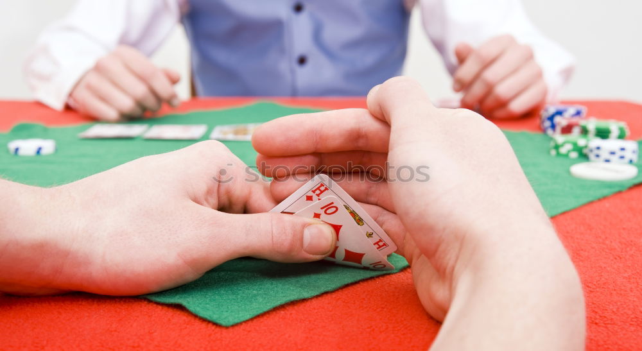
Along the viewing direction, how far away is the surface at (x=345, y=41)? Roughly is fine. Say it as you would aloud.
eighty-four centimetres
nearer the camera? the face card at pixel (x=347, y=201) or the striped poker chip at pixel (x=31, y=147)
the face card
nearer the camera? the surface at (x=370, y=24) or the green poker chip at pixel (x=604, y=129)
the green poker chip at pixel (x=604, y=129)
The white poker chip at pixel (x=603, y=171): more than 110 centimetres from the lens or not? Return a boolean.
false
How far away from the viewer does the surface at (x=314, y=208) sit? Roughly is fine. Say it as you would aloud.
forty-one centimetres
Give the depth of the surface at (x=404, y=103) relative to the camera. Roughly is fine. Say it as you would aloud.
thirty-nine centimetres
